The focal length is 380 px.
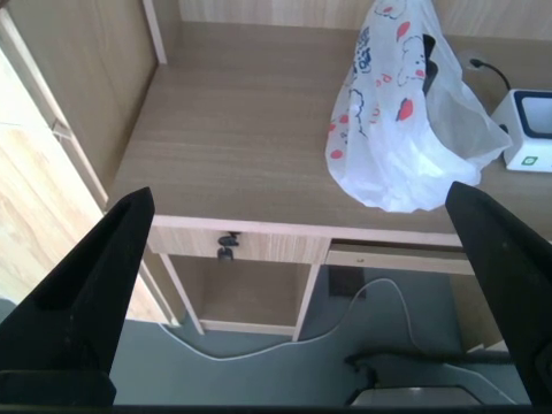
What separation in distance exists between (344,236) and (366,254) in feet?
0.327

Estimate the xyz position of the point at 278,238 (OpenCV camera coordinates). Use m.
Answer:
(0.001, 0.045, 0.547)

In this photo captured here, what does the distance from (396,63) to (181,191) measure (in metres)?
0.315

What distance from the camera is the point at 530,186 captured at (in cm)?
54.6

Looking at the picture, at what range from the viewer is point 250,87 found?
64.0 centimetres

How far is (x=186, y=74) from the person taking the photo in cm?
65.3

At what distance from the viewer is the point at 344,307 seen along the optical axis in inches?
44.69

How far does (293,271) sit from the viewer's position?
3.515 feet

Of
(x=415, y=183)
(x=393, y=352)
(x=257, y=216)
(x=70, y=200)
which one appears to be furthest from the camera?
(x=393, y=352)

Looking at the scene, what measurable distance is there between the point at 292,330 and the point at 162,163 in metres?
0.644

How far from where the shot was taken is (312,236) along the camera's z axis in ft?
1.764

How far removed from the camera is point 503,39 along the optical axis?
0.752 meters

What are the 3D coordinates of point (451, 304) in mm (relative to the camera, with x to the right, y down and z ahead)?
(514, 288, 1158)

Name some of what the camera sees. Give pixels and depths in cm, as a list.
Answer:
- bag (400, 115): 44.5 cm

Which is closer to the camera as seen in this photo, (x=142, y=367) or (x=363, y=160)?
(x=363, y=160)

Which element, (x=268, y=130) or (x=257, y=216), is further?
(x=268, y=130)

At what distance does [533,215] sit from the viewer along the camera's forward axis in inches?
20.29

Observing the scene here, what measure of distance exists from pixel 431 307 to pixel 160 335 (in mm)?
789
